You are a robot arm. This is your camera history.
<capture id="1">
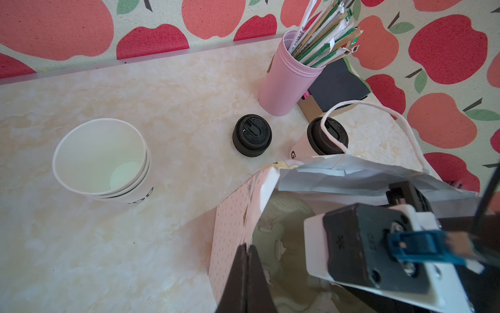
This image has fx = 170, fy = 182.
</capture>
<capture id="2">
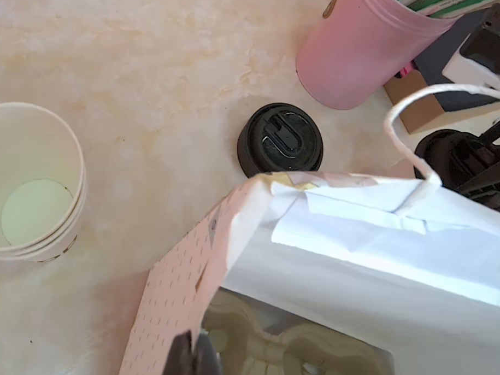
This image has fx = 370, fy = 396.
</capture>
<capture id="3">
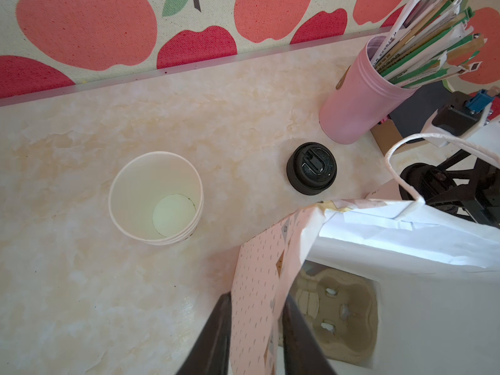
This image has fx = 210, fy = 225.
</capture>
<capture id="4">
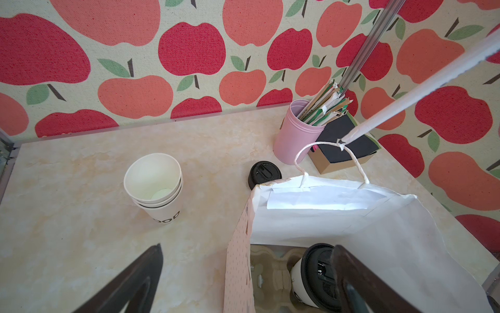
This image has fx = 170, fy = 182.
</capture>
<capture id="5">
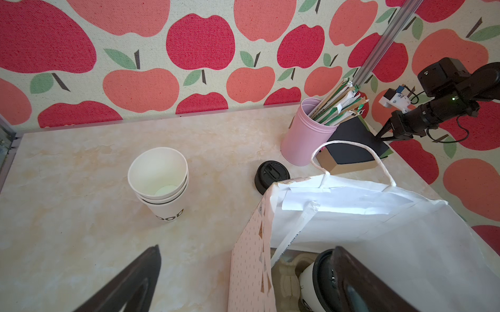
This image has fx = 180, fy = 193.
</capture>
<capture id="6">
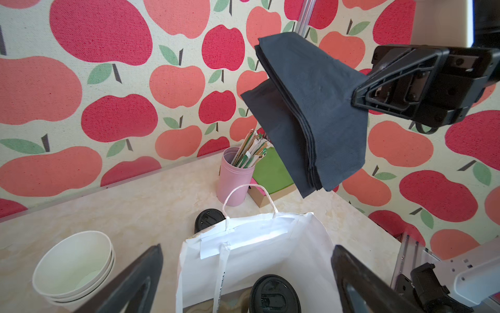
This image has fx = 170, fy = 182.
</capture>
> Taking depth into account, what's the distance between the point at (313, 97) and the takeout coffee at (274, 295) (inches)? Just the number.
12.1
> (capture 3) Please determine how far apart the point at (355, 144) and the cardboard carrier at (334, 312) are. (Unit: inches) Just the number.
12.6
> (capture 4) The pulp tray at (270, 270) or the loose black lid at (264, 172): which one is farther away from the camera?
loose black lid
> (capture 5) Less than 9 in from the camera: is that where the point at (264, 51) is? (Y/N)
N
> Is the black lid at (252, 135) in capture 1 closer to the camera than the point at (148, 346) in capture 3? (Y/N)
N
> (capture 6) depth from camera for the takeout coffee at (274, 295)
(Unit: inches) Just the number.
11.9
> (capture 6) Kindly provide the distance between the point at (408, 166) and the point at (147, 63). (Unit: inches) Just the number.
35.9
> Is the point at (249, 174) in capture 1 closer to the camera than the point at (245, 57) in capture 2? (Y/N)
Y
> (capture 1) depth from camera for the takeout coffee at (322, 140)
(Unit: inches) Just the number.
13.0
